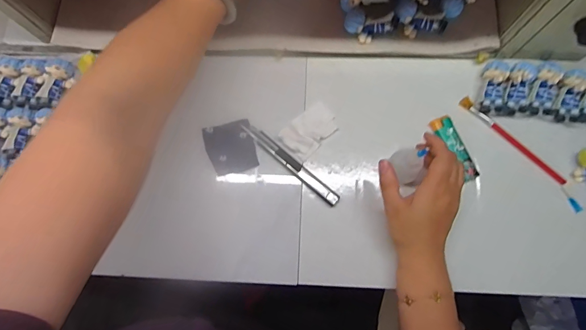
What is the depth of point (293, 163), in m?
0.428
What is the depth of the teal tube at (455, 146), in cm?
41.7
